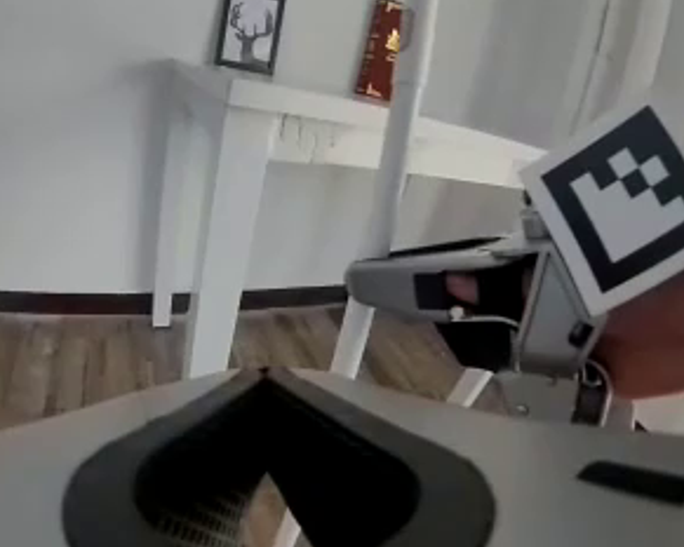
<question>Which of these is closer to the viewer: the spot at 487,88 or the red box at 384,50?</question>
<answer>The red box at 384,50 is closer to the camera.</answer>
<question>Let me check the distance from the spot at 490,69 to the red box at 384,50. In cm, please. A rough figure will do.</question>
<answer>Roughly 52 centimeters.</answer>
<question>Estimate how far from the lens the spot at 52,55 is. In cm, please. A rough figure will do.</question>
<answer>Somewhere near 49 centimeters.</answer>
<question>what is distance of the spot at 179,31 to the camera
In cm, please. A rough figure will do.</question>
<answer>Somewhere near 61 centimeters.</answer>
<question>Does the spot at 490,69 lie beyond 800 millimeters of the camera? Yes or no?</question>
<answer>yes</answer>
